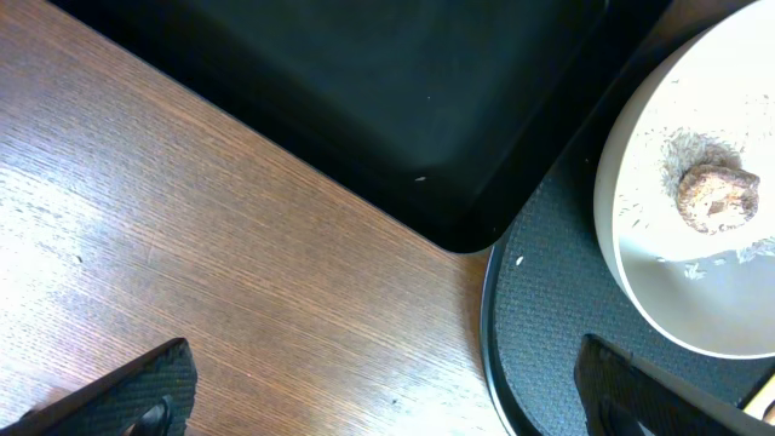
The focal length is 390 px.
Before approaching the black rectangular tray located at (429,96), how far must I move horizontally and vertically to be lined up? (in centimeters) Roughly is fine. Answer: right 2 and up 4
remaining fingertip advance to the black rectangular tray located at (429,96)? (in centimeters) Roughly is fine. Just the number. Answer: 17
